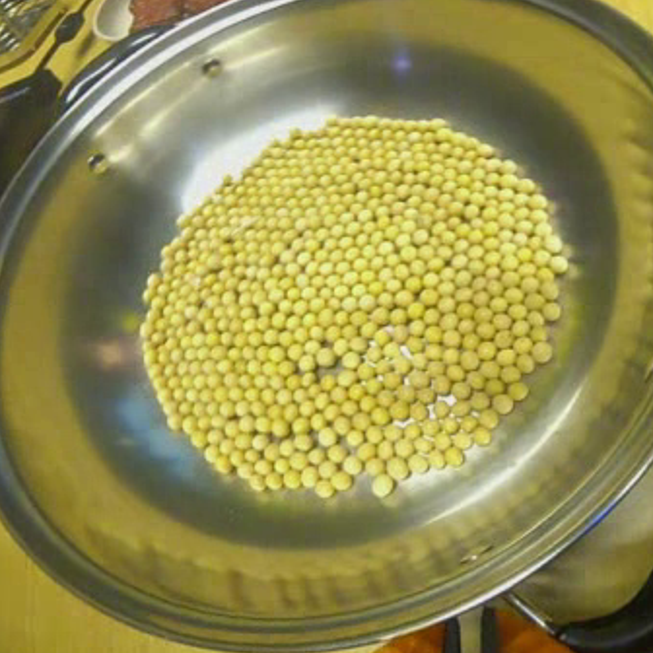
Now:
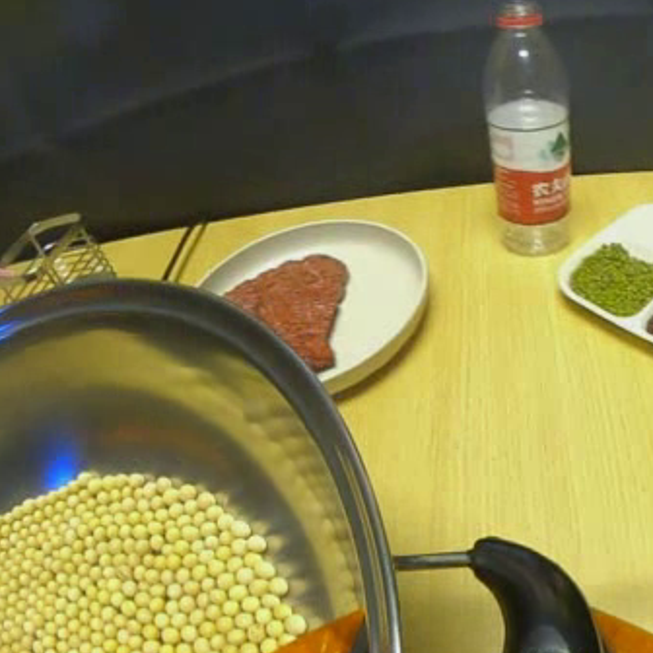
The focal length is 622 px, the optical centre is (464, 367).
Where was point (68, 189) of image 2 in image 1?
out of view
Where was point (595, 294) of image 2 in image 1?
out of view
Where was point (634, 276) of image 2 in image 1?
out of view
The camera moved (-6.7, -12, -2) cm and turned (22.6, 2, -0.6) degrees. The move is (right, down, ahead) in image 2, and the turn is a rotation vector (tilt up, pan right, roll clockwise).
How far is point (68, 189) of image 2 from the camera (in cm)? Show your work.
Match in image 1: out of view, so can't triangulate
Estimated depth: about 56.9 cm
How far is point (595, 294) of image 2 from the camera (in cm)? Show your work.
Match in image 1: out of view, so can't triangulate
Estimated depth: about 44.0 cm
